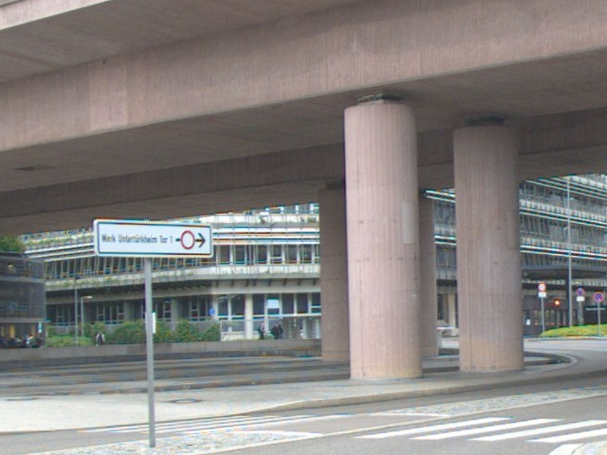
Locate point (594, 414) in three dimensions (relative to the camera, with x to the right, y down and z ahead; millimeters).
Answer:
(5267, 3242, 24364)

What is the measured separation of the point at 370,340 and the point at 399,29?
8125 mm

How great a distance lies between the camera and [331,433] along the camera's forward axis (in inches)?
882

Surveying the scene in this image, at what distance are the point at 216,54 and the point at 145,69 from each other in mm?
3407

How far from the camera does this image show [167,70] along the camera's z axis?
145 feet

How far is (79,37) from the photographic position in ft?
143

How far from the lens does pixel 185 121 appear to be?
43769 mm

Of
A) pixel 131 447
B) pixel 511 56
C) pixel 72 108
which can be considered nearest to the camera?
pixel 131 447

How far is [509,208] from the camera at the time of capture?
41395mm

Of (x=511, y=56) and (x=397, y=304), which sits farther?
(x=397, y=304)

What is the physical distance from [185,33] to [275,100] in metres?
3.82

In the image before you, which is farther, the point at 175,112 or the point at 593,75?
the point at 175,112

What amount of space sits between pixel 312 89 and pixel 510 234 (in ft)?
24.1

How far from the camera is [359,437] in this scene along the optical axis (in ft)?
70.7

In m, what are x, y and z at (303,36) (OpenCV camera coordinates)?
(0.02, -5.19, 40.02)

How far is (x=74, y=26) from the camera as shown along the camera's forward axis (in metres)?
42.7

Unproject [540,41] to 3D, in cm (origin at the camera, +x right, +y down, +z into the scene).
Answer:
(589, -443, 3396)

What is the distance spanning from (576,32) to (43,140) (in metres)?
22.2

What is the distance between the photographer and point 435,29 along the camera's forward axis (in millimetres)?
36419

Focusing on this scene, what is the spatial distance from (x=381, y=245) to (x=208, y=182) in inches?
1158

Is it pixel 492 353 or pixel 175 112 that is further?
pixel 175 112

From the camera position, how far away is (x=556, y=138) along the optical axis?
51.7 meters

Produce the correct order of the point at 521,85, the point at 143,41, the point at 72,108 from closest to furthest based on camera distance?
the point at 521,85 → the point at 143,41 → the point at 72,108
